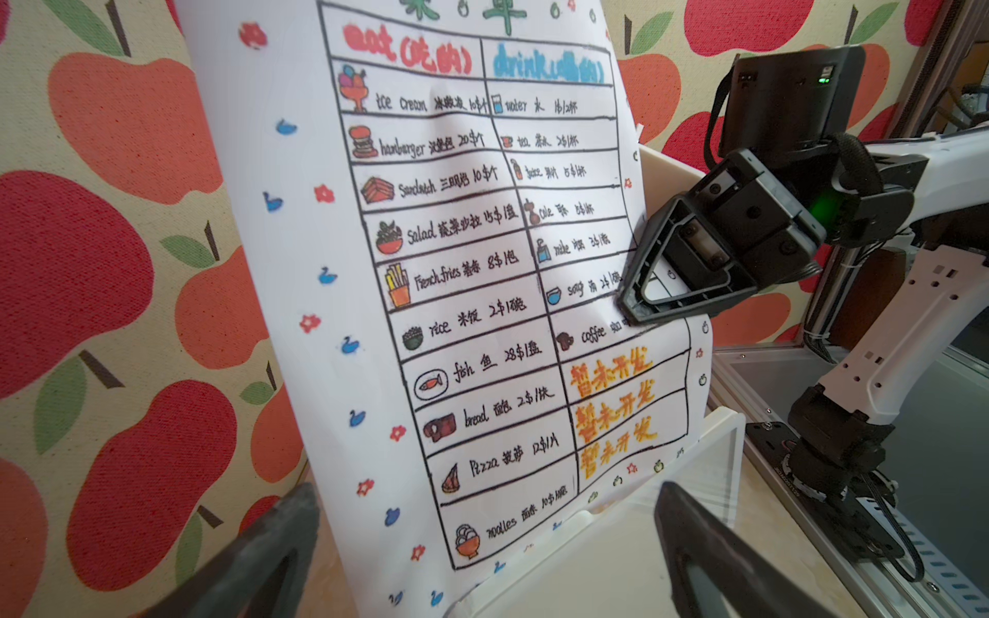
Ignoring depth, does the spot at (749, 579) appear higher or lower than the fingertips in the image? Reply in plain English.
In the image, the spot at (749, 579) appears lower than the fingertips.

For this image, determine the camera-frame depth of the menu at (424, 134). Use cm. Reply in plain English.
Roughly 12.9 centimetres.

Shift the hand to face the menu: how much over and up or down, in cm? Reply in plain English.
You'd go 2.4 centimetres left and 8.2 centimetres up.

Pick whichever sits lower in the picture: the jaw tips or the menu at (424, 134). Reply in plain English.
The jaw tips are lower in the picture.

